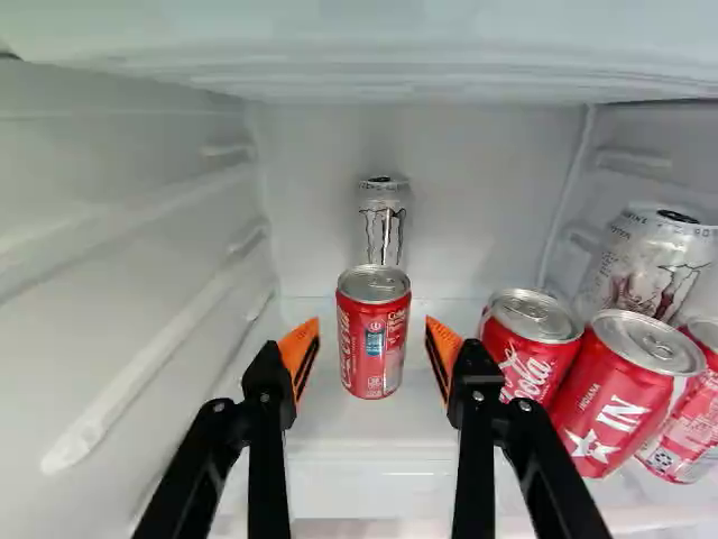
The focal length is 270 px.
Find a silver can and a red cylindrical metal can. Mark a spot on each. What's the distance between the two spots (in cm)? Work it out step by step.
Silver can: at (656, 249), depth ~ 17.1 cm
Red cylindrical metal can: at (373, 292), depth ~ 18.8 cm
Difference across the image ~ 18.7 cm
Depth difference = 18.8 - 17.1 = 1.7 cm
Straight-line distance = sqrt(difference across the image**2 + depth difference**2) = sqrt(18.7**2 + 1.7**2) = 18.8 cm
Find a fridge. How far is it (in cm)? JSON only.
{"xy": [187, 143], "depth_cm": 19.5}
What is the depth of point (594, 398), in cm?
15.3
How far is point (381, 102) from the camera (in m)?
0.263
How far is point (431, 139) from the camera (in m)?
0.296
